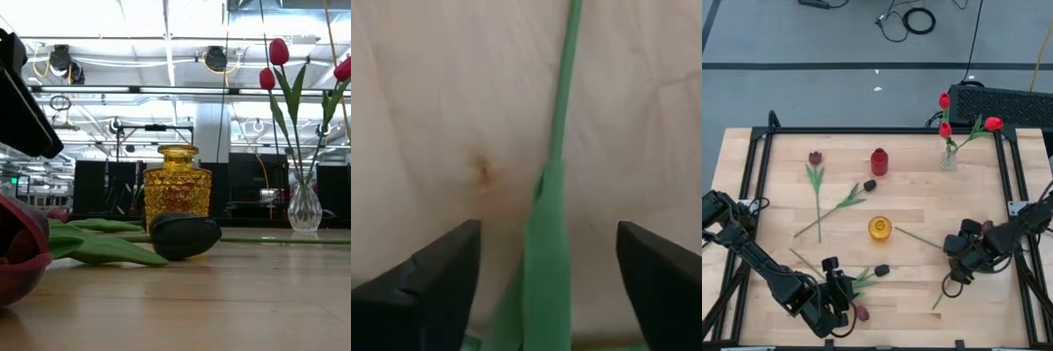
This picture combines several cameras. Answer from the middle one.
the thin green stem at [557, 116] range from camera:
4 inches
